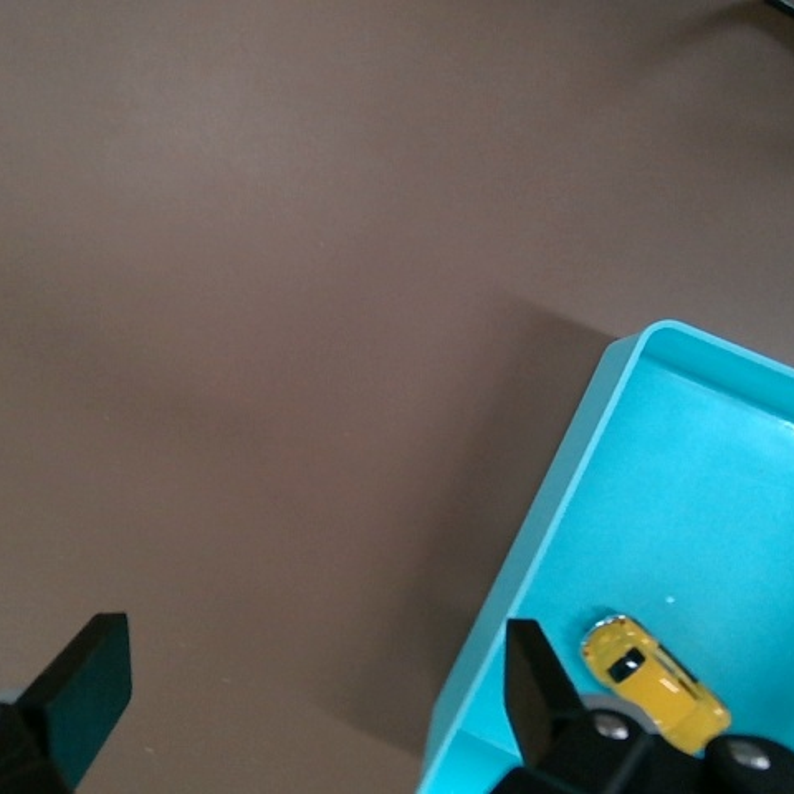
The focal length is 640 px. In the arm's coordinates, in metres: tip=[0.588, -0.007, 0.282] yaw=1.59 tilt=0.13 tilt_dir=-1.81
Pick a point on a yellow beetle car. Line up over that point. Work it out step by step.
Yellow beetle car: pixel (654, 675)
Going straight down, the gripper lands at: (398, 452)
Gap right in the image ≈ 0.163 m
Gap up in the image ≈ -0.136 m
Image right, in the arm's axes = (cos(yaw), sin(yaw)) = (cos(1.59), sin(1.59)) = (-0.019, 1.000)
Image up, in the arm's axes = (-sin(yaw), cos(yaw)) = (-1.000, -0.019)
Move = gap right × image right + gap up × image up = 0.163 × (-0.019, 1.000) + (-0.136) × (-1.000, -0.019) = (0.133, 0.166) m
Target = tip + move = (0.588, -0.007) + (0.133, 0.166) = (0.721, 0.159) m
Length of the move = √(0.133² + 0.166²) = 0.213 m
Lined up already (within 0.02 m)? 0.213 ≥ 0.02, so no
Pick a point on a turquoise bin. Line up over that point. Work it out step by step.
Turquoise bin: pixel (546, 536)
Going straight down, the gripper lands at: (398, 452)
Gap right in the image ≈ 0.085 m
Gap up in the image ≈ -0.027 m
Image right, in the arm's axes = (cos(yaw), sin(yaw)) = (cos(1.59), sin(1.59)) = (-0.019, 1.000)
Image up, in the arm's axes = (-sin(yaw), cos(yaw)) = (-1.000, -0.019)
Move = gap right × image right + gap up × image up = 0.085 × (-0.019, 1.000) + (-0.027) × (-1.000, -0.019) = (0.025, 0.086) m
Target = tip + move = (0.588, -0.007) + (0.025, 0.086) = (0.613, 0.079) m
Length of the move = √(0.025² + 0.086²) = 0.090 m
Lined up already (within 0.02 m)? 0.090 ≥ 0.02, so no
